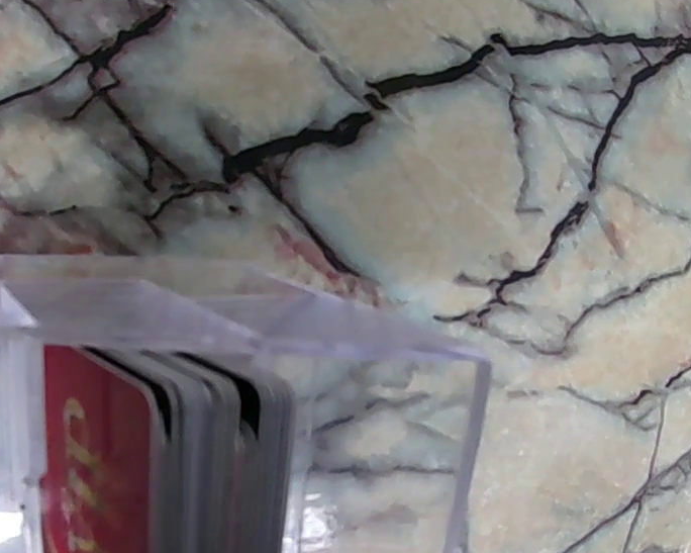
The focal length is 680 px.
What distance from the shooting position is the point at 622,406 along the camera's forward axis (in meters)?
0.201

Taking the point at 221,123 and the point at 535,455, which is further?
the point at 535,455

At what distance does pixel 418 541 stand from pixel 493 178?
101 mm

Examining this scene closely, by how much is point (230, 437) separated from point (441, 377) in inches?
3.80

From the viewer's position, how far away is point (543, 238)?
177 mm

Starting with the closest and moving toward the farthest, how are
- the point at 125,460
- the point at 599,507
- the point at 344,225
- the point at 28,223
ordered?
the point at 125,460
the point at 28,223
the point at 344,225
the point at 599,507

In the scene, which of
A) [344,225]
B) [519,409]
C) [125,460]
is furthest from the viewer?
[519,409]

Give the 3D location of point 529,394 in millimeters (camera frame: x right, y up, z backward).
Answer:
(53, -33, -185)

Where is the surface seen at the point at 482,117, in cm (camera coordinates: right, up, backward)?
(3.5, 3.9, -16.5)

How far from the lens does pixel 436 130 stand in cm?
16.1

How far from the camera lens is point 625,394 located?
20.0 centimetres

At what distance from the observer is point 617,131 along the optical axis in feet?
0.596

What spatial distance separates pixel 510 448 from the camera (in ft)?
0.611

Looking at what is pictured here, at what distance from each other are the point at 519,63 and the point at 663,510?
169 mm

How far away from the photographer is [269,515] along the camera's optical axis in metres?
0.090

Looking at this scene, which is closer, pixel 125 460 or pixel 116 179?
pixel 125 460

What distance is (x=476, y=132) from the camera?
165mm

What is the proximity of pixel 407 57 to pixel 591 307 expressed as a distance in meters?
0.089

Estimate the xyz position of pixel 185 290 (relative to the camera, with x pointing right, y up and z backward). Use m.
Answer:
(-0.035, -0.003, -0.147)

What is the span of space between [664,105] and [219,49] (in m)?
0.137

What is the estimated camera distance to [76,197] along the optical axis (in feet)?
0.442

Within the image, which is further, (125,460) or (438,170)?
(438,170)

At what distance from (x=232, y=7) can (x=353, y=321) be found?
0.249ft
